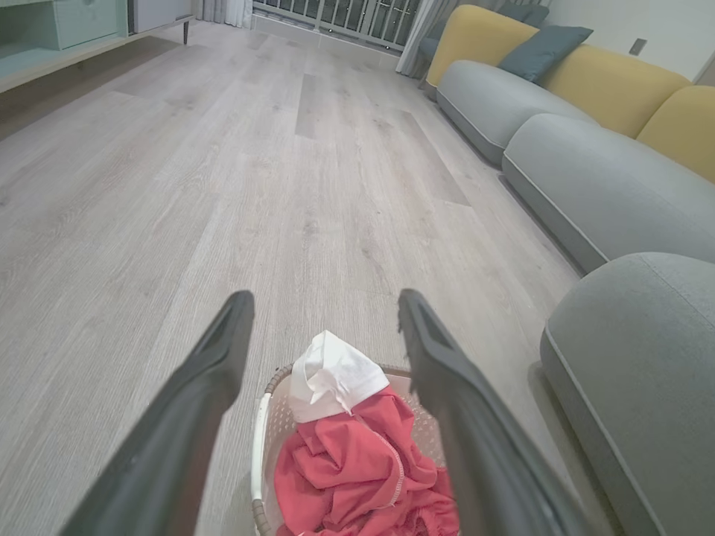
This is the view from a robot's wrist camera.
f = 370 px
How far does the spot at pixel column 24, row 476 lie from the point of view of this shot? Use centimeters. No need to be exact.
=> 43 cm
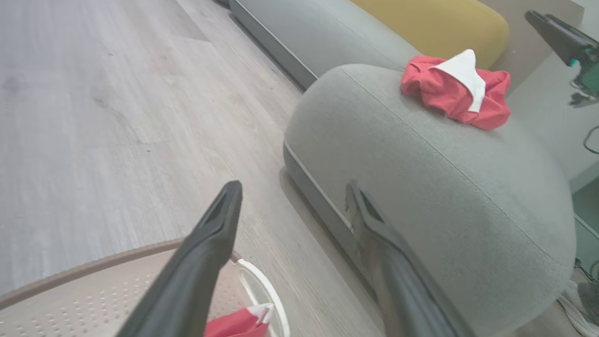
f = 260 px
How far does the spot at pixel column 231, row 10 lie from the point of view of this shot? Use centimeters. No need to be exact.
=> 155 cm
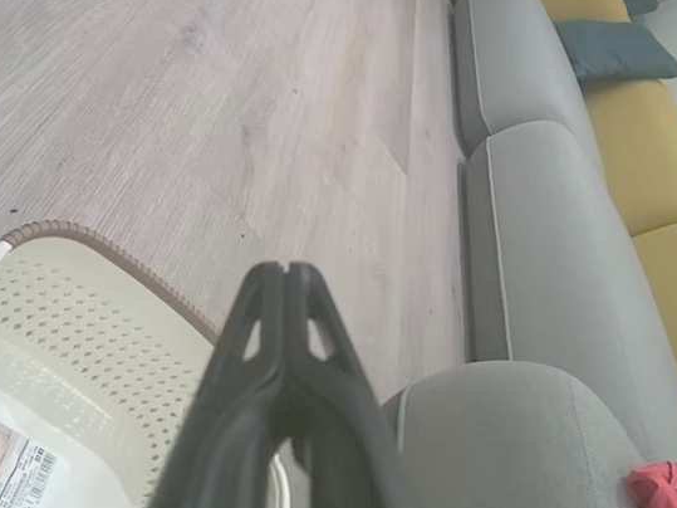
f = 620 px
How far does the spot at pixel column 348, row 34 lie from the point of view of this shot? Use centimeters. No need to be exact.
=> 159 cm
